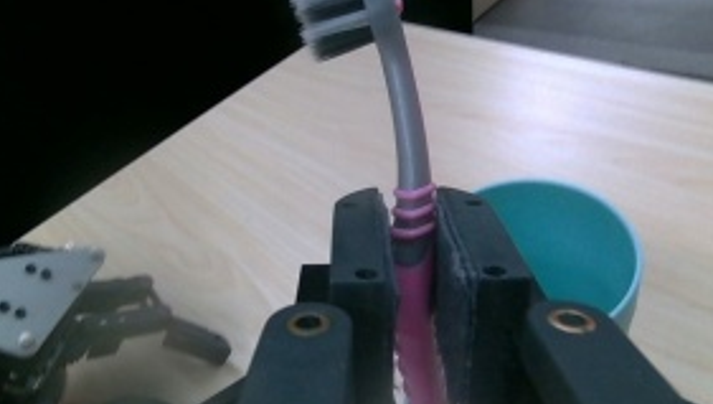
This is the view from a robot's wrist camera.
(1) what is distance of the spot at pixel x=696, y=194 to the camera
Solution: 34.3 centimeters
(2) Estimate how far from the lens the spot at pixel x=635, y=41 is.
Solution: 166.8 centimeters
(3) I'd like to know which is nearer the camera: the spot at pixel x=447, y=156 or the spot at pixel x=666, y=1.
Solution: the spot at pixel x=447, y=156
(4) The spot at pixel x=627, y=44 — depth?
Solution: 167.3 centimeters
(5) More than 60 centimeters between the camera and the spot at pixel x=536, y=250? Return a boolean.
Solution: false
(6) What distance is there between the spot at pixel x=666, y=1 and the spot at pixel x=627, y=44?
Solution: 26.8 centimeters
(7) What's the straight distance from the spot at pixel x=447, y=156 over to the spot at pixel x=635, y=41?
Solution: 152.6 centimeters
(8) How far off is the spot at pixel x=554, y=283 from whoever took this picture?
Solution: 27.4 centimeters
